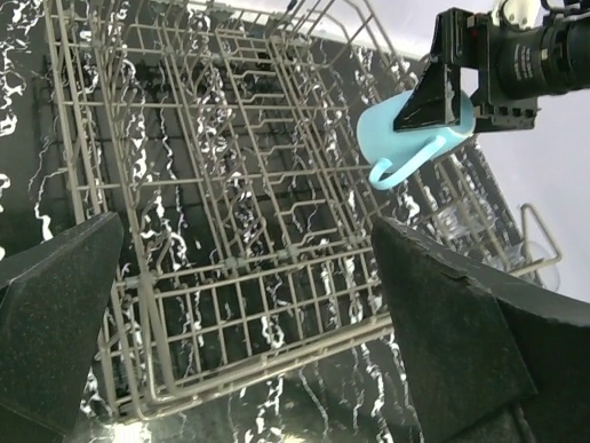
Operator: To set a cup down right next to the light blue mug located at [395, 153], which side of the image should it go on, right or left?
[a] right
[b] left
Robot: [a]
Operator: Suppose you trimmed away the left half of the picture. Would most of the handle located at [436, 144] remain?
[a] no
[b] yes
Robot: [b]
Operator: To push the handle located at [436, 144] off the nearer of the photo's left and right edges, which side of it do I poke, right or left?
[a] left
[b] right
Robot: [a]
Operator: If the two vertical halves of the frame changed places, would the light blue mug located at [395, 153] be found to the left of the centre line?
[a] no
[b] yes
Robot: [b]
